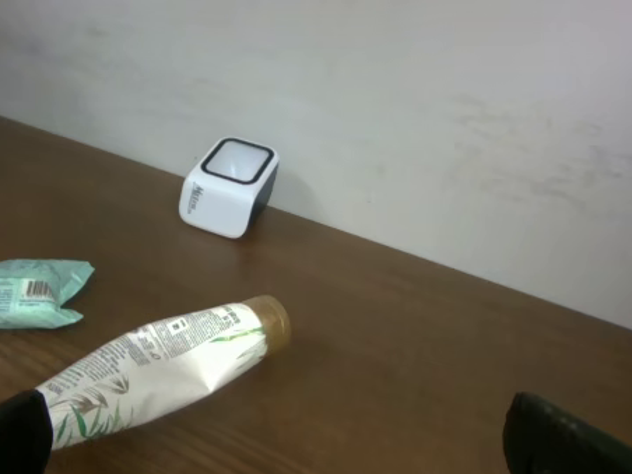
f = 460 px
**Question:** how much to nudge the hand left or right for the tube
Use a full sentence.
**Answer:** The horizontal offset in the image from the tool tip to the tube is 2.6in left.

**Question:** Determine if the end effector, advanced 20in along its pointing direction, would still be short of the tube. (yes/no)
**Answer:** No

